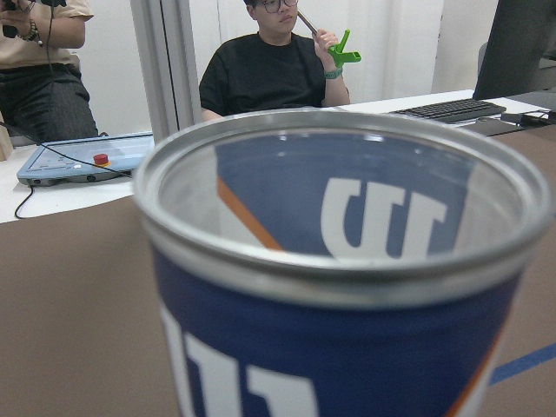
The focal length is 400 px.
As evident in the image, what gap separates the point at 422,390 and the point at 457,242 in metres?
0.08

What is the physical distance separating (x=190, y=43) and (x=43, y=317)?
32.7cm

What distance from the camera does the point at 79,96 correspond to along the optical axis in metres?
1.33

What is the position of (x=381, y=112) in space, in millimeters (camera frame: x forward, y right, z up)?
(1285, 330, 311)

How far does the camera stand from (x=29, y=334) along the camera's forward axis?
1.097ft

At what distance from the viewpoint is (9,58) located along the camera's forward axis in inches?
49.49

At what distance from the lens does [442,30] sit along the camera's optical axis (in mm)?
2090

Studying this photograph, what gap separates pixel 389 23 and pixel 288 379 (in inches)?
103.52

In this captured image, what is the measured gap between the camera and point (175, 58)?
46.8 cm

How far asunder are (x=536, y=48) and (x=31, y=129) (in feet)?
4.47

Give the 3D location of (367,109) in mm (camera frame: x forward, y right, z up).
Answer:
(1328, 293, 333)

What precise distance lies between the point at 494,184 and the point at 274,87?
1406 millimetres

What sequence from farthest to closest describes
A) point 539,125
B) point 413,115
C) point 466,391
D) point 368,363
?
point 413,115 > point 539,125 > point 466,391 > point 368,363

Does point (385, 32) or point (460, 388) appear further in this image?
point (385, 32)

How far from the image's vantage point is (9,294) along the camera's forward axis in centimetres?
38.2

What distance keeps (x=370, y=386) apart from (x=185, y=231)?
55 millimetres

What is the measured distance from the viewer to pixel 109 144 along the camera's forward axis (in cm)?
99.3

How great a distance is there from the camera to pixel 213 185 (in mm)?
160

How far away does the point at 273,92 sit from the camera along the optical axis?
1.48m

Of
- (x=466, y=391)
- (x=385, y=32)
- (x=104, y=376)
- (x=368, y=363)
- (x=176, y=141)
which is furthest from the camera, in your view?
(x=385, y=32)

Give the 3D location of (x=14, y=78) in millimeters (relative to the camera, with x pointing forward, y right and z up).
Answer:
(1259, -828, 413)

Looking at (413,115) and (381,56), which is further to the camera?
(381,56)

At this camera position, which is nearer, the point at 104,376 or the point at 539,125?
the point at 104,376
